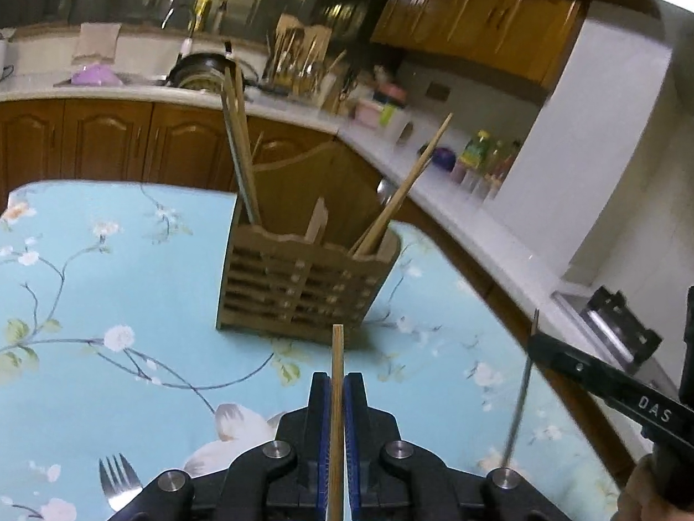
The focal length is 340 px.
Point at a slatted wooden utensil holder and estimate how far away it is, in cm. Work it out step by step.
Pixel: (291, 285)
Edges: (224, 262), (376, 294)
Apparent span = √((376 - 224)² + (294 - 262)²) = 155 px
Actual span ≈ 13.6 cm
Distance from the camera = focal length × actual span / apparent span = 340 × 13.6 / 155 = 29.8 cm
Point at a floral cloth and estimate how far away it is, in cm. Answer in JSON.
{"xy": [78, 346], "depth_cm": 23.5}
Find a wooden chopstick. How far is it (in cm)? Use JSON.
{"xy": [367, 243], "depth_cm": 30.0}
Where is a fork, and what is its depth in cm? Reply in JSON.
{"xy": [118, 478], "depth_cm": 17.4}
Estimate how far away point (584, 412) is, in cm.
43.4
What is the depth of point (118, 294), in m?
0.30
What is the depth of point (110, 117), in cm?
86.9
